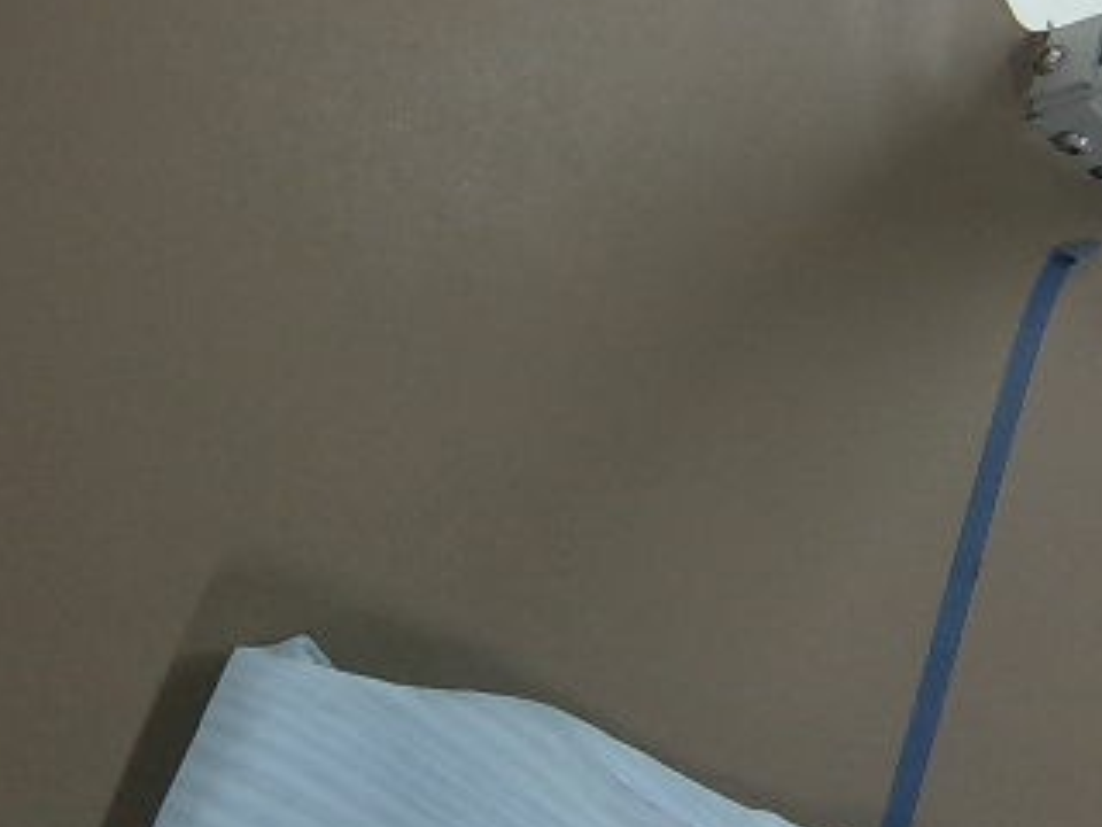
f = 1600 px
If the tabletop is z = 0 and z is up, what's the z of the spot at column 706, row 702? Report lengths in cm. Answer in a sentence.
It's 0.0 centimeters up.
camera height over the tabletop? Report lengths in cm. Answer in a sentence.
The camera is at 30.2 centimeters.
